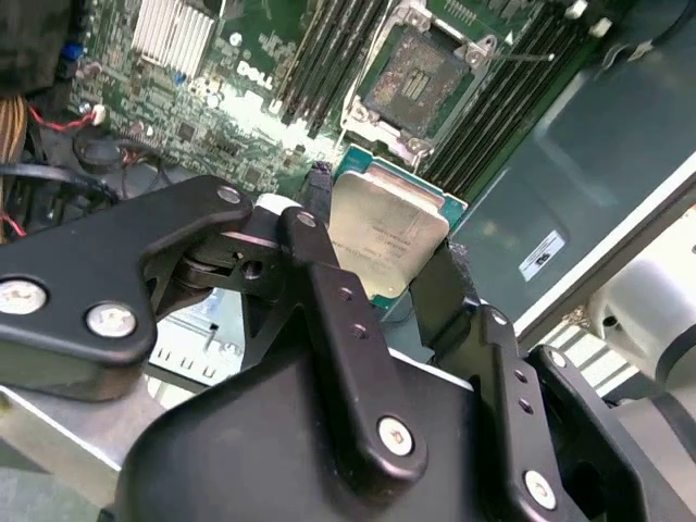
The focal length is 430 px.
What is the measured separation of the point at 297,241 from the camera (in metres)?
0.099

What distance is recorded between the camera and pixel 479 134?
1.035 feet

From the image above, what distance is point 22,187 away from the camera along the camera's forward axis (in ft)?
0.902

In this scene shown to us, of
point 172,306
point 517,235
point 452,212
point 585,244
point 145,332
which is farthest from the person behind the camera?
point 517,235

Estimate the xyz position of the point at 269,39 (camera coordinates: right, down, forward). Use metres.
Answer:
(-0.052, -0.148, 0.289)

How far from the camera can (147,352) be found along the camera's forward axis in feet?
0.201

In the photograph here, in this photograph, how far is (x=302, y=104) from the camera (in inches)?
12.02

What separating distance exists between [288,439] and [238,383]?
0.012 metres

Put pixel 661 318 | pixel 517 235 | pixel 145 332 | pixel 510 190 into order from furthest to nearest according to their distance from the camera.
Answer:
pixel 661 318, pixel 510 190, pixel 517 235, pixel 145 332

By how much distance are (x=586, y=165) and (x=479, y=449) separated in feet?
0.726

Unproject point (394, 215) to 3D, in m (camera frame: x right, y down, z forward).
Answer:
(0.016, -0.014, 0.143)

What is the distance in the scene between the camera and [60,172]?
0.260m

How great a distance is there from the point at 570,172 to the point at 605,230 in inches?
2.37

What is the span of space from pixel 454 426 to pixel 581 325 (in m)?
0.420

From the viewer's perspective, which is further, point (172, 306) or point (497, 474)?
point (172, 306)

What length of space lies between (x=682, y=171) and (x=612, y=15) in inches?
6.15

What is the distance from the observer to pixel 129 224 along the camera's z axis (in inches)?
3.12

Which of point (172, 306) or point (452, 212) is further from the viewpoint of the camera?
point (452, 212)

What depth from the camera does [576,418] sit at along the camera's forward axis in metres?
0.098

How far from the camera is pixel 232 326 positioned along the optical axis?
323 mm

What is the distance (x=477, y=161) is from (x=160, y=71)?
24.0 cm

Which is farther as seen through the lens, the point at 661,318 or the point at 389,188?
the point at 661,318

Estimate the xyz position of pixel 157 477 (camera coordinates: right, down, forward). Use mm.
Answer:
(-22, 25, 49)
